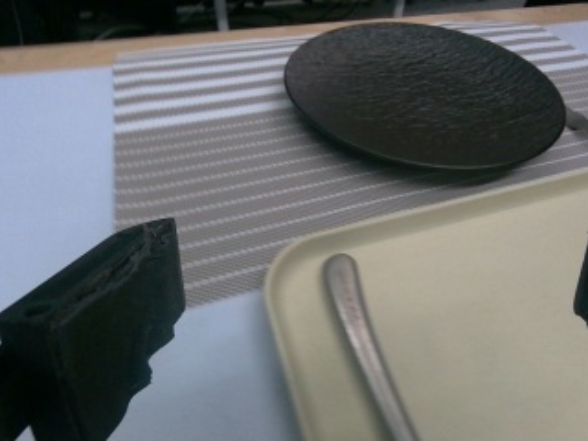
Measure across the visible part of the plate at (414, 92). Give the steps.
Actual size ≈ 20.2 cm
Edge pixels: (286, 78), (565, 113)
Size in pixels = sqrt((565 - 286)^2 + (113 - 78)^2) = 281 px
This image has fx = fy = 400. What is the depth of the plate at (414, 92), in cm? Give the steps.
Distance = focal length * actual size / size in pixels = 400 * 20.2 / 281 = 28.8 cm
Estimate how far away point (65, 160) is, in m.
0.248
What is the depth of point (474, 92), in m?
0.321
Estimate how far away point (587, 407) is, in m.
0.166
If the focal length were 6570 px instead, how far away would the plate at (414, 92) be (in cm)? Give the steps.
Distance = focal length * actual size / size in pixels = 6570 * 20.2 / 281 = 472.3 cm
